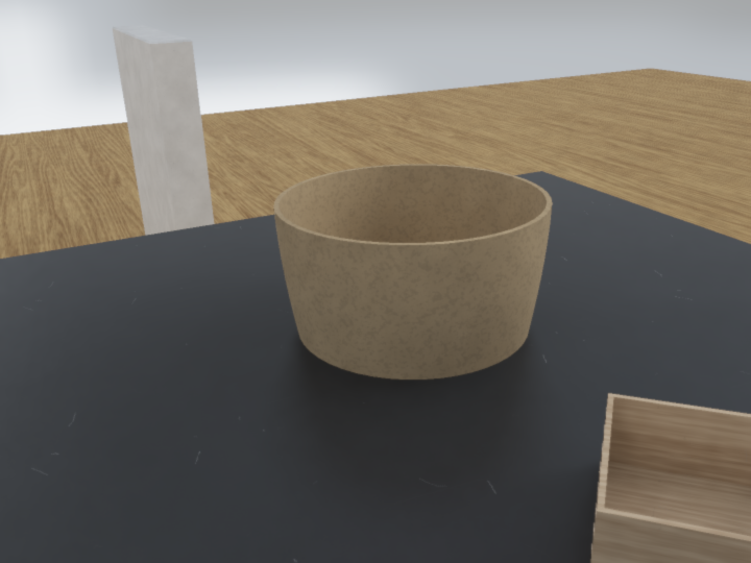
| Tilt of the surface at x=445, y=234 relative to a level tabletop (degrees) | 83° |
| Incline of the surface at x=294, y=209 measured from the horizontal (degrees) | 87° |
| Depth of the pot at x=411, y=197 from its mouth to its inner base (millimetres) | 69 mm |
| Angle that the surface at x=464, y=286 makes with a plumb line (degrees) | 5° |
